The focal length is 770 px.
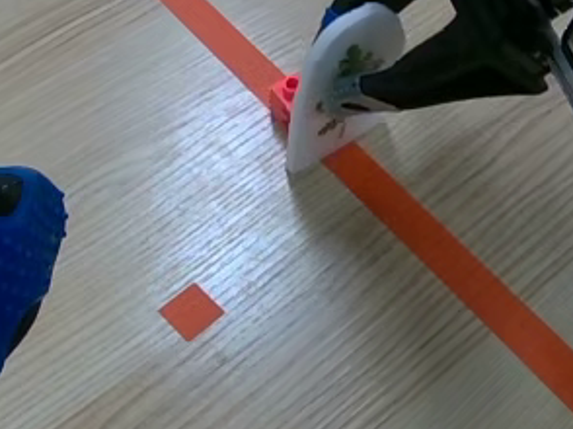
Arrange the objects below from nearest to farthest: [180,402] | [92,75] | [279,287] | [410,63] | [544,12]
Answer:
[544,12], [410,63], [180,402], [279,287], [92,75]

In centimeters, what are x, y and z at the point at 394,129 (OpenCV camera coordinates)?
(5.3, -4.2, 37.3)

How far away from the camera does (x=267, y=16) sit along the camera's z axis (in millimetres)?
409

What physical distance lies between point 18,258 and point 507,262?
10.65 inches

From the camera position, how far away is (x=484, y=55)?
0.258m

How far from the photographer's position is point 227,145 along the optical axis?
36.7cm

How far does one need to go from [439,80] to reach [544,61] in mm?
36

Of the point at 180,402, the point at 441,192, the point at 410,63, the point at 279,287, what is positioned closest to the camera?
the point at 410,63

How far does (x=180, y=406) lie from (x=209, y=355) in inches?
0.91

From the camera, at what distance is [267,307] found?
1.072ft

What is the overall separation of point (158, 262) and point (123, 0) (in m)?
0.162

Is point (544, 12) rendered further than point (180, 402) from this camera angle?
No

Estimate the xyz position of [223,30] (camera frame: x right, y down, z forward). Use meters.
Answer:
(-0.034, -0.098, 0.403)

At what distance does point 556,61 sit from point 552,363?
12.7cm

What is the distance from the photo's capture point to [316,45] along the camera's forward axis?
292mm

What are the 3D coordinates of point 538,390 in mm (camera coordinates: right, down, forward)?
(100, 70, 310)

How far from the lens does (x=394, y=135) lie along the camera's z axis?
37.1cm

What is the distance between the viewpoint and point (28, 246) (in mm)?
104

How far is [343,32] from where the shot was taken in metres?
0.287

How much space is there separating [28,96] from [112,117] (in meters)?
0.046

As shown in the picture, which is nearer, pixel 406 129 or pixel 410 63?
pixel 410 63

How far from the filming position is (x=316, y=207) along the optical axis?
35.0cm
